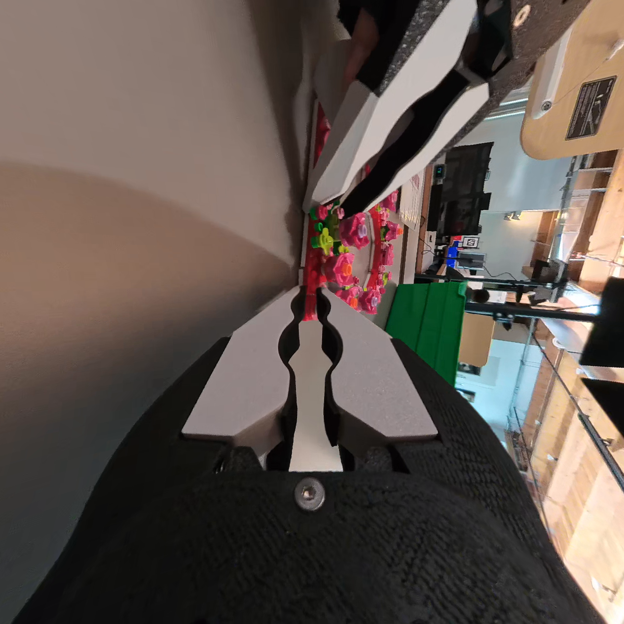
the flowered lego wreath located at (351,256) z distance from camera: 6.2 in
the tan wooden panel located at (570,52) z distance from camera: 13.9 in
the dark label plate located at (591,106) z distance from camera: 15.0 in
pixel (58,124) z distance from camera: 2.4 in
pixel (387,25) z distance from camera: 4.0 in
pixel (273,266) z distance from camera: 5.5 in
